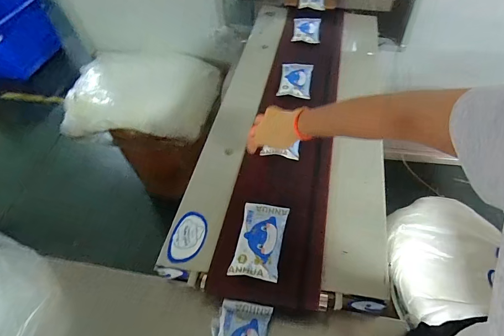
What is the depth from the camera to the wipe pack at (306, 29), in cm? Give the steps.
Edges: (293, 30), (320, 30)
True size across the view ~ 9.1 cm
Size in pixels = 320 - 293 = 27 px
Focal length ~ 310 px
Distance from the camera = focal length * true size / size in pixels = 310 * 9.1 / 27 = 104.5 cm
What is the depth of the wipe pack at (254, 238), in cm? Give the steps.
Edges: (265, 204), (252, 278)
True size across the view ~ 14.0 cm
Size in pixels = sqrt((265 - 252)**2 + (278 - 204)**2) = 75 px
Distance from the camera = focal length * true size / size in pixels = 310 * 14.0 / 75 = 57.9 cm
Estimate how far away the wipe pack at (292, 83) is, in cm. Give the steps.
Edges: (297, 63), (293, 97)
True size across the view ~ 9.6 cm
Size in pixels = sqrt((297 - 293)**2 + (97 - 63)**2) = 34 px
Distance from the camera = focal length * true size / size in pixels = 310 * 9.6 / 34 = 87.5 cm
